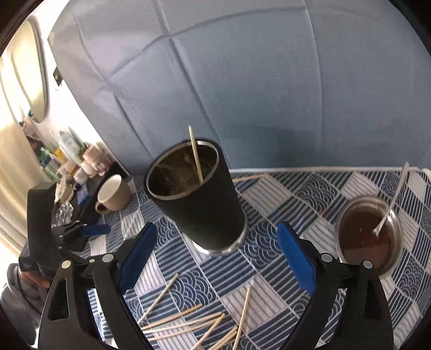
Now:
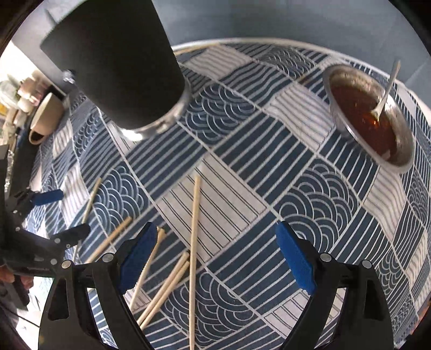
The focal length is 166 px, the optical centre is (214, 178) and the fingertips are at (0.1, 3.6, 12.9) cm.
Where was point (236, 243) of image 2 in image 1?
[266, 323]
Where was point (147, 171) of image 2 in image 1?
[216, 279]
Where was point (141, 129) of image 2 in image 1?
[213, 251]
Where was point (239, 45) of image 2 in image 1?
[283, 176]
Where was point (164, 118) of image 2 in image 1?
[229, 246]
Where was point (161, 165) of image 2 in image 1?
[226, 276]
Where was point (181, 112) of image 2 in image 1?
[241, 241]
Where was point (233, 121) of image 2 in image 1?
[275, 253]
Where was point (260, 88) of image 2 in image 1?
[295, 225]
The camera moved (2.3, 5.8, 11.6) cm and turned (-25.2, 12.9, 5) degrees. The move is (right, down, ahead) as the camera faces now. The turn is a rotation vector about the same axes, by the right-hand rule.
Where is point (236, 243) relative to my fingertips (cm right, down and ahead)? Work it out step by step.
Match in image 1: (266, 323)
Lens distortion: too large to triangulate
Depth by eye: about 13.0 cm
Right of the camera: about 1.8 cm
Down from the camera: about 5.4 cm
Offset = (right, down, depth) - fingertips = (1.8, 5.4, 13.0) - (0.1, 3.6, 12.9) = (1.7, 1.8, 0.1) cm
Between the fingers? maybe
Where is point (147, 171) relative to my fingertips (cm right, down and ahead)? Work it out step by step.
Match in image 1: (216, 279)
Lens distortion: too large to triangulate
Depth by eye: about 16.3 cm
Right of the camera: about -7.0 cm
Down from the camera: about -0.8 cm
Offset = (right, down, depth) - fingertips = (-7.0, -0.8, 16.3) - (0.1, 3.6, 12.9) = (-7.1, -4.4, 3.4) cm
Between the fingers? no
